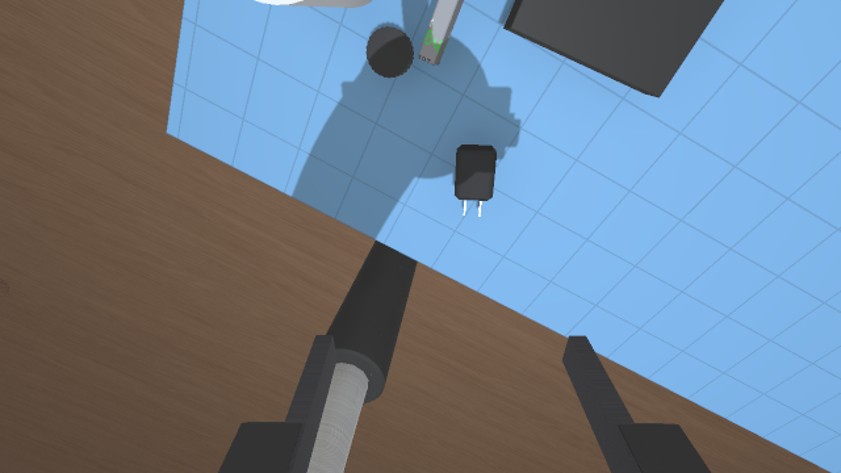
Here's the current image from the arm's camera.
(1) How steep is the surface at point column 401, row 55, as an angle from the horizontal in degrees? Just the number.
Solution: 1
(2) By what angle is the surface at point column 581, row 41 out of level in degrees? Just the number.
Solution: 11
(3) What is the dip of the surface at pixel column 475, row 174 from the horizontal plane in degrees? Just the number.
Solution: 0
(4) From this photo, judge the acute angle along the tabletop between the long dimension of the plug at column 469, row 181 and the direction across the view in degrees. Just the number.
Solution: 90
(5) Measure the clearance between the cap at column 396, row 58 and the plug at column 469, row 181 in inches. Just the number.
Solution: 3
